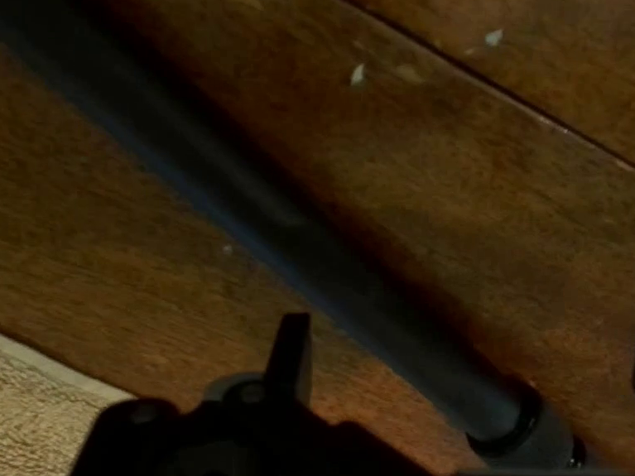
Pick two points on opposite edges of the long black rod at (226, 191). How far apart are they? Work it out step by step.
Physical size ~ 2.4 cm
Edge pixels: (207, 215), (260, 152)
Size in pixels = sqrt((260 - 207)**2 + (215 - 152)**2) = 82 px
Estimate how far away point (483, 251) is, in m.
0.209
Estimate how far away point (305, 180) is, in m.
0.191
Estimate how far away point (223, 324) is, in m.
0.217
